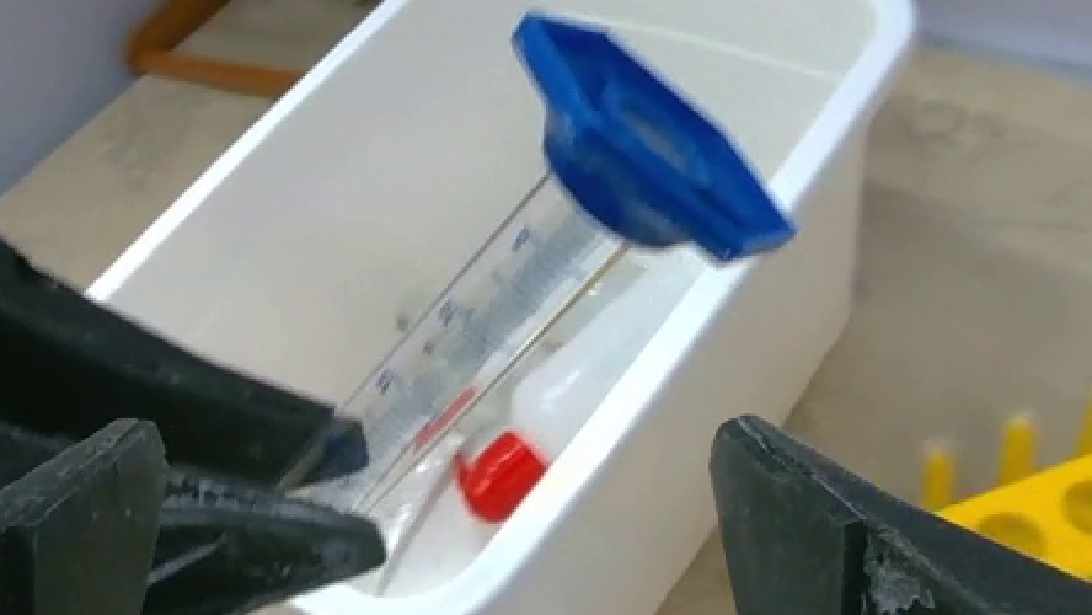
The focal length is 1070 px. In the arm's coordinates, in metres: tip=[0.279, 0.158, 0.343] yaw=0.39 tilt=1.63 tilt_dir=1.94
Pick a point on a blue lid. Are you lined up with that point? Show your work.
Blue lid: pixel (655, 173)
Spot straight below the gripper: below the image
Offset right in the image ≈ 0.037 m
Offset up in the image ≈ 0.034 m
Image right, in the arm's axes = (cos(yaw), sin(yaw)) = (cos(0.39), sin(0.39)) = (0.925, 0.380)
Image up, in the arm's axes = (-sin(yaw), cos(yaw)) = (-0.380, 0.925)
Move = offset right × image right + offset up × image up = 0.037 × (0.925, 0.380) + 0.034 × (-0.380, 0.925) = (0.021, 0.046) m
Goal = tip + move = (0.279, 0.158) + (0.021, 0.046) = (0.300, 0.204) m
Length of the move = √(0.021² + 0.046²) = 0.051 m
Lined up (within 0.02 m)? 0.051 ≥ 0.02, so no
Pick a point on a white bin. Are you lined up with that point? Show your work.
White bin: pixel (338, 215)
Spot straight below the gripper: below the image
Offset right in the image ≈ -0.119 m
Offset up in the image ≈ 0.294 m
Image right, in the arm's axes = (cos(yaw), sin(yaw)) = (cos(0.39), sin(0.39)) = (0.925, 0.380)
Image up, in the arm's axes = (-sin(yaw), cos(yaw)) = (-0.380, 0.925)
Move = offset right × image right + offset up × image up = -0.119 × (0.925, 0.380) + 0.294 × (-0.380, 0.925) = (-0.222, 0.227) m
Goal = tip + move = (0.279, 0.158) + (-0.222, 0.227) = (0.057, 0.385) m
Length of the move = √((-0.222)² + 0.227²) = 0.318 m
Lined up (within 0.02 m)? 0.318 ≥ 0.02, so no
